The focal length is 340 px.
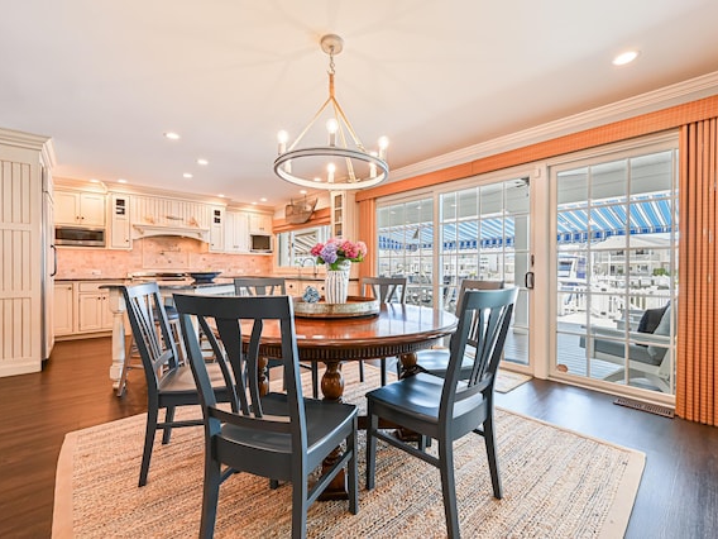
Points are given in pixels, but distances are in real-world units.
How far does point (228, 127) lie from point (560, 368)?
148 inches

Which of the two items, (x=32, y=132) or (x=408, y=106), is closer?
(x=408, y=106)

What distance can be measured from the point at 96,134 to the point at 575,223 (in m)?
4.56

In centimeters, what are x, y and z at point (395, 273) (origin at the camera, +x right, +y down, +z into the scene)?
(49, 6, 464)

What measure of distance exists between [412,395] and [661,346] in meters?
2.33

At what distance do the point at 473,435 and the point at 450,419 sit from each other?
991 millimetres

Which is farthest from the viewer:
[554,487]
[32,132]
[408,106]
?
[32,132]

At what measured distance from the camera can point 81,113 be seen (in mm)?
2817

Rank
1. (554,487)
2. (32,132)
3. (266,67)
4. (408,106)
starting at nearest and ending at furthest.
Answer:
1. (554,487)
2. (266,67)
3. (408,106)
4. (32,132)

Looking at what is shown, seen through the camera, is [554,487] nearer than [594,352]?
Yes

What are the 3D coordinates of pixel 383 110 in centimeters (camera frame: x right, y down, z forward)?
(20, -130, 280)

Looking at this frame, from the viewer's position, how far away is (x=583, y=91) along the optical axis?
2.47 m

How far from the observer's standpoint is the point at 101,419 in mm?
2306

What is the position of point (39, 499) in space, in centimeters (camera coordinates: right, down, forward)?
(-143, 103, 151)

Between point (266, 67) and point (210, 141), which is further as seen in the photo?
point (210, 141)

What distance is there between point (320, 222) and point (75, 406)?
13.1 ft

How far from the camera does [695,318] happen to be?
2324 millimetres

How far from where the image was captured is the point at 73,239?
4.99 metres

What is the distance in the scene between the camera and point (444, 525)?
4.48 ft

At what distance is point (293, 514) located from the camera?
1018 mm

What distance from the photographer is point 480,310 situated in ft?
4.30

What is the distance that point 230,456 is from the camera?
3.72 ft

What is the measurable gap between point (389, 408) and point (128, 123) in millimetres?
3304
